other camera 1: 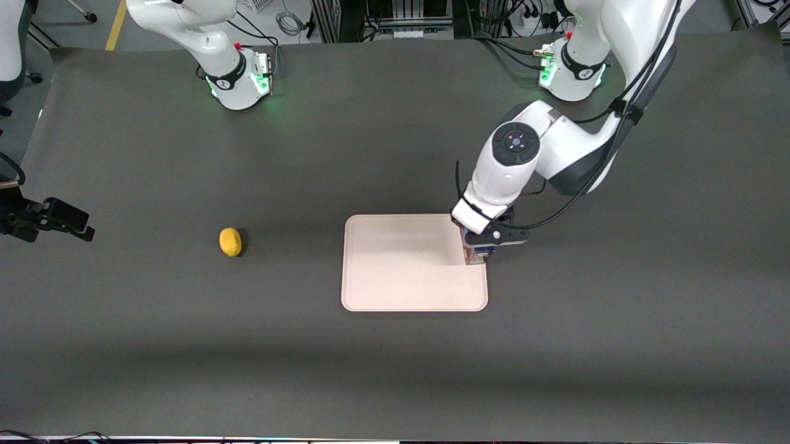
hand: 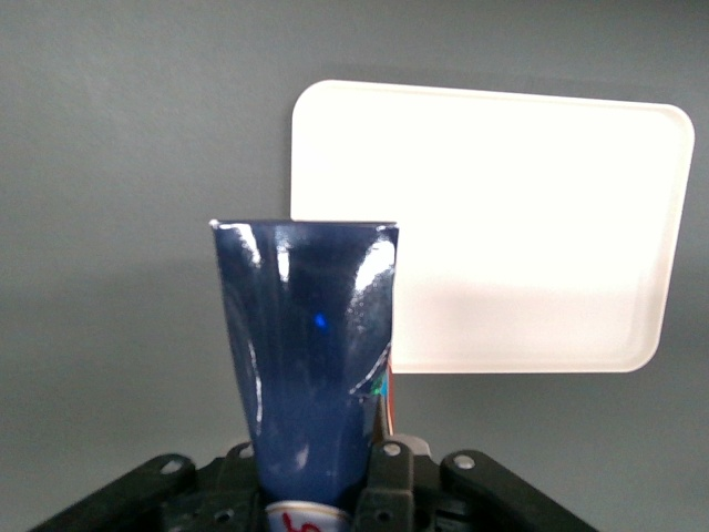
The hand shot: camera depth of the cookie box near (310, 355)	9.3cm
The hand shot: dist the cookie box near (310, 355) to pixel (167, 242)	24.7cm
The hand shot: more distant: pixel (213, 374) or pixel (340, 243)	Pixel (213, 374)
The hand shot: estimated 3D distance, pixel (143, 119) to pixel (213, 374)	18.6cm
